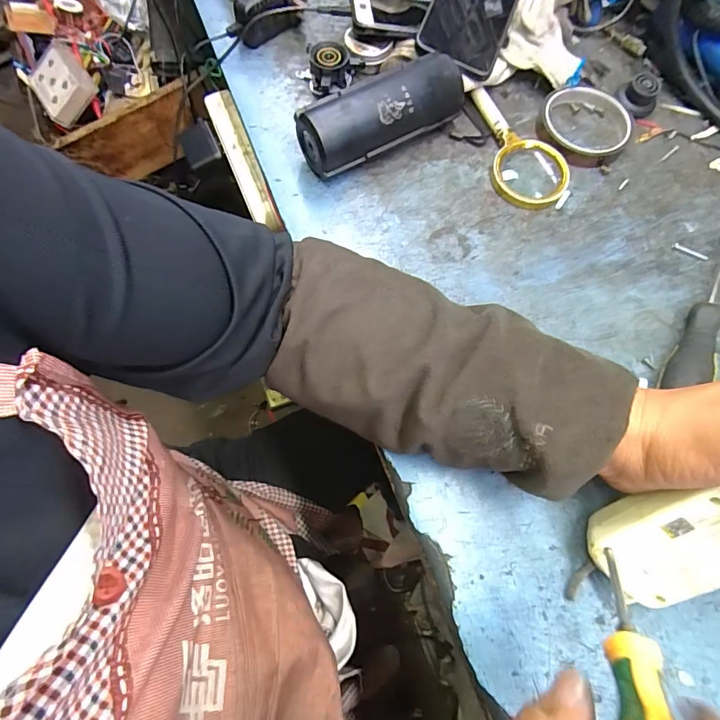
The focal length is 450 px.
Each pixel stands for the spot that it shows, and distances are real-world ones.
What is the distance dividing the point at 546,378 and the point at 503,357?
0.027 metres

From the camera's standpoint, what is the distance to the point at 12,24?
0.662 meters

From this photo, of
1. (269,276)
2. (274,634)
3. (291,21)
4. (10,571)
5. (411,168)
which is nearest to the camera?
(10,571)

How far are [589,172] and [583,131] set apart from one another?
5.5cm

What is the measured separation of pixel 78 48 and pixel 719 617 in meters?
0.947

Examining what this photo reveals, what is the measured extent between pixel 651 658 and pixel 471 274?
0.280 metres

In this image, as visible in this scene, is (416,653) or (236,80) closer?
(236,80)

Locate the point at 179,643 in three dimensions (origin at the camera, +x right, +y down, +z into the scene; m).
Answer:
(-0.098, 0.155, 0.244)

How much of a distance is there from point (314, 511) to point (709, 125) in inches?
23.90

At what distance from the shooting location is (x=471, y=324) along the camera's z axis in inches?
10.65

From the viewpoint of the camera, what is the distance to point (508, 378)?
0.253 meters

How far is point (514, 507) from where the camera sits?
1.033ft

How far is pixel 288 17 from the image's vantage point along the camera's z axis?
0.463 metres

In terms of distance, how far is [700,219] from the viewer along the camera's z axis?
41.1 centimetres

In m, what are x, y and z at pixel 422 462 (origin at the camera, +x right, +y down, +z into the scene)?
(0.046, 0.075, 0.325)

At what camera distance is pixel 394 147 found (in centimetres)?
42.4

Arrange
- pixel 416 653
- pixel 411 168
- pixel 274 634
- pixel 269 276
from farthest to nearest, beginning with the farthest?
pixel 416 653, pixel 411 168, pixel 274 634, pixel 269 276

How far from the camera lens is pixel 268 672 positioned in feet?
1.007

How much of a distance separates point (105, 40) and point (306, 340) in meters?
0.669

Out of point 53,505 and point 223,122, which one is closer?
point 53,505

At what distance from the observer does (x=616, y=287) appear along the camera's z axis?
15.21 inches

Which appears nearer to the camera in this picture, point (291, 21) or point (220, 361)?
point (220, 361)

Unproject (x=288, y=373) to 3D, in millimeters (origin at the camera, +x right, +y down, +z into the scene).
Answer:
(-46, 8, 290)
